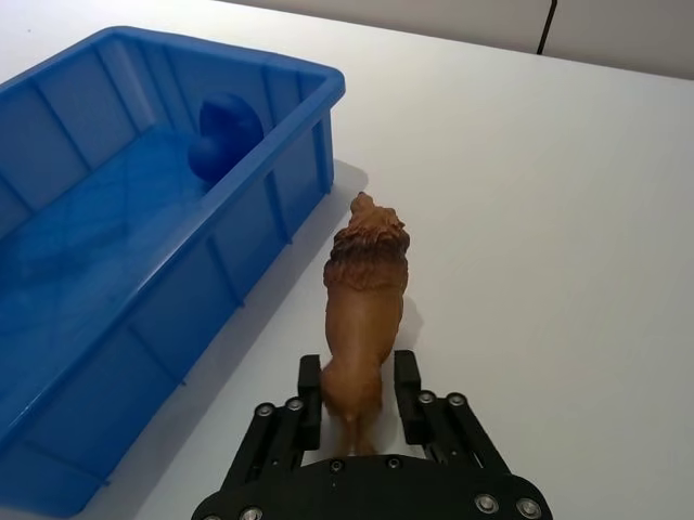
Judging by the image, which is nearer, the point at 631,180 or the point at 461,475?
the point at 461,475

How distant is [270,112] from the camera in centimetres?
26.5

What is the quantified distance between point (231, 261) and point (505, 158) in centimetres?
20.1

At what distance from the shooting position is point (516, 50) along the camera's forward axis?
392 mm

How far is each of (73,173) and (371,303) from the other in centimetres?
23.4

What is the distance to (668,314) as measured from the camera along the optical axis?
20.9 cm

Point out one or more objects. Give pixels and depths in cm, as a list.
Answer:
- shaggy brown doll [364, 293]: 16.6 cm

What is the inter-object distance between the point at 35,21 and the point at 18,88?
0.33 m

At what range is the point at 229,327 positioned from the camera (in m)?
0.21

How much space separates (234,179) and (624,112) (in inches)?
11.82

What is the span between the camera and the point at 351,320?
0.526ft

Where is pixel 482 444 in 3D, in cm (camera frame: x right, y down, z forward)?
(4.1, 5.5, 12.7)

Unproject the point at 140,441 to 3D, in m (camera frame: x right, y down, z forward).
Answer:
(-0.087, 0.077, 0.180)

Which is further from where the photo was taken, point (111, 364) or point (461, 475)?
point (111, 364)

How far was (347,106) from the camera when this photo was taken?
1.116ft

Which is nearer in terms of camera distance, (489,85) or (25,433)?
(25,433)

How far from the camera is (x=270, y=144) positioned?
7.64 inches

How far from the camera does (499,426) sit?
18.0cm
